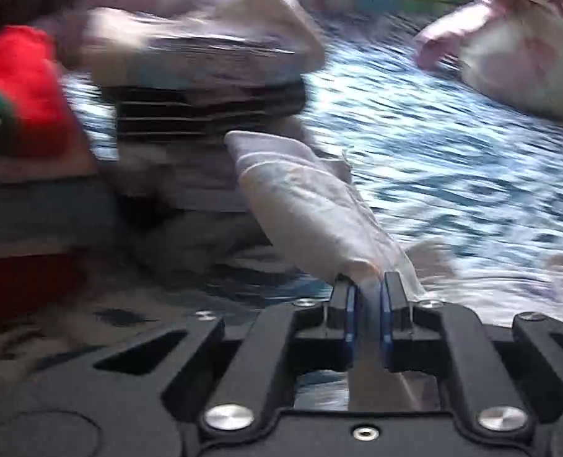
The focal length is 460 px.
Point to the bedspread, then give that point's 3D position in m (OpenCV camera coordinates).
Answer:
(488, 186), at (0.280, -0.054, 0.580)

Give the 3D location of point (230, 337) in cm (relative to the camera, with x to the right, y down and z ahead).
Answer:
(-1.1, 2.3, 9.7)

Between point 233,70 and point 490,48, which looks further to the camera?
point 490,48

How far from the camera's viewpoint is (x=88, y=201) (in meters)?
0.358

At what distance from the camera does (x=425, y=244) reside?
46.0cm

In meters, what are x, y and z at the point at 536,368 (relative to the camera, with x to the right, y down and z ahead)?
(0.046, 0.028, 0.074)

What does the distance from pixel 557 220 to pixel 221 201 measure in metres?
0.414

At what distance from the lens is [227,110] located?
0.379 meters

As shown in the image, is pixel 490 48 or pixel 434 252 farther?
pixel 490 48

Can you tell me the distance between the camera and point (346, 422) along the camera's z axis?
0.208 ft

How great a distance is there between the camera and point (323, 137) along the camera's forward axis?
2.286 ft

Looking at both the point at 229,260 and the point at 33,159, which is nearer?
the point at 33,159

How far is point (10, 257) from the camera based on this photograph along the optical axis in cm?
32.8

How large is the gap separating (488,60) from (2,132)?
99.5 cm

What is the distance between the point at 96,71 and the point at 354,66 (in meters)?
0.890

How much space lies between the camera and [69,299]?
37.0cm

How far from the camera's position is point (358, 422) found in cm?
6.3

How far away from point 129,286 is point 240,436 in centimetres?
35.4
